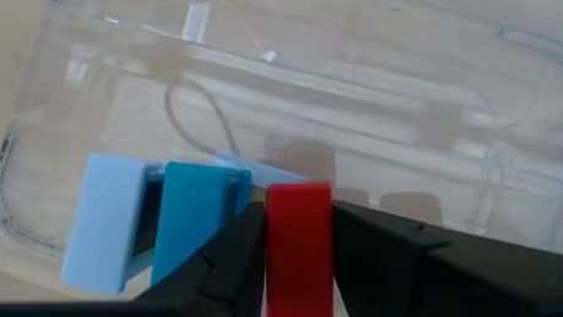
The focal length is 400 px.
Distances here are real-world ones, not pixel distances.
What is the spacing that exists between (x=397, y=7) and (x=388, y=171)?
0.221 feet

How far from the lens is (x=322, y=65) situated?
16.4cm

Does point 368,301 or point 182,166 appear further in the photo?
point 182,166

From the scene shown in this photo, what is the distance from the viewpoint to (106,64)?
0.17m

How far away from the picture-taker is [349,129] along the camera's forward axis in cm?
16.3

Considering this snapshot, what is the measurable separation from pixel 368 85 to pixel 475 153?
5.0cm

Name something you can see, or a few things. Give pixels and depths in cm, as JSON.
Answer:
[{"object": "red block", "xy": [299, 254], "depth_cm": 9.1}]

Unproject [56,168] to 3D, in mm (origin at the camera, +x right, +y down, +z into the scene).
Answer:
(-98, 4, 167)

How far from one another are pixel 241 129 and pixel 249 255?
98mm

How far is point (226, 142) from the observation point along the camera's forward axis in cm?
16.4

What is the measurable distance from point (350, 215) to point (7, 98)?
0.536 ft

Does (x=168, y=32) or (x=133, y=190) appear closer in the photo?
(x=133, y=190)

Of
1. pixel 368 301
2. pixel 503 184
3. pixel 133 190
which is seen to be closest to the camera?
pixel 368 301

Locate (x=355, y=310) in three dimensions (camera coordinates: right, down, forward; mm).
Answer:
(16, 32, 85)

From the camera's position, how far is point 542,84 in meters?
0.16

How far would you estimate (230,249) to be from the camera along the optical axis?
0.239ft

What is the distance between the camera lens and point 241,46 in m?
0.17

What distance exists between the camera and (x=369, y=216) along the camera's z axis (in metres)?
0.09
